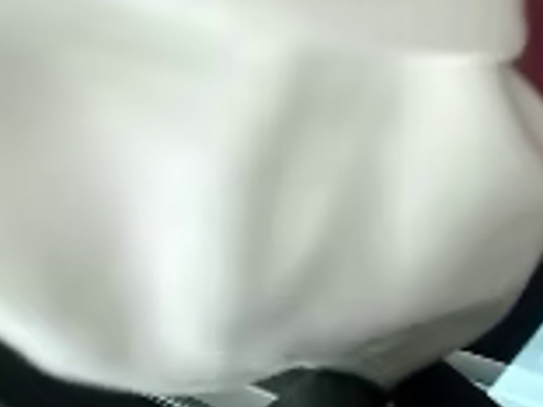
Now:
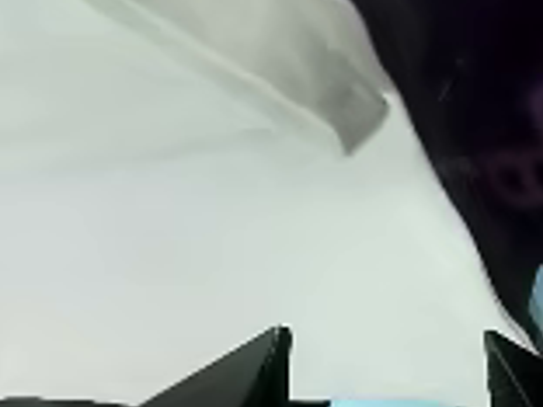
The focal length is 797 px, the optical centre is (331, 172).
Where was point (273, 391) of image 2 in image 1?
on the gripper
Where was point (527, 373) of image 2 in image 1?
on the gripper
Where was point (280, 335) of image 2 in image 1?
on the gripper
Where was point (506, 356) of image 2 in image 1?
on the gripper
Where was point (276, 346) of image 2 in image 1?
on the gripper
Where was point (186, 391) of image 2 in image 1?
on the gripper
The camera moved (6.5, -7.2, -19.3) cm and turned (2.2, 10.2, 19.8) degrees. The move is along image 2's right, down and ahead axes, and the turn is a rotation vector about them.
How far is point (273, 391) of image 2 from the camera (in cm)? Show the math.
Same point in image 1: it moves with the camera, so can't triangulate
Depth by eye: about 17.6 cm
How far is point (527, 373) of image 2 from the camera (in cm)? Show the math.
Same point in image 1: it moves with the camera, so can't triangulate
Depth by eye: about 16.0 cm
